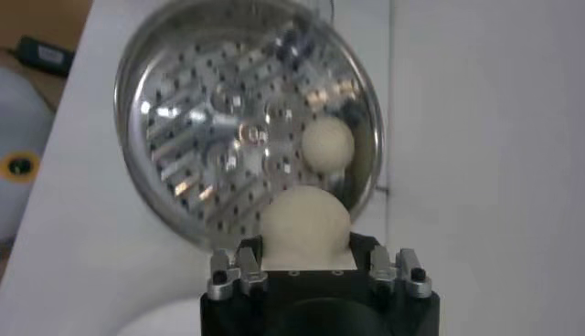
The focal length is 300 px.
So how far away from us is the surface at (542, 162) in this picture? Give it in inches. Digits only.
16.3

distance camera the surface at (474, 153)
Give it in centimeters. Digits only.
50.6

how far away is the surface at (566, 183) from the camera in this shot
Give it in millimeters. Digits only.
386

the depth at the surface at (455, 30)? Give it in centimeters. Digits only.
59.4

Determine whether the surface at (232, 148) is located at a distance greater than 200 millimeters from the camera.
yes

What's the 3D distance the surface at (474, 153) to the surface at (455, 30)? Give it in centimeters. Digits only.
26.7

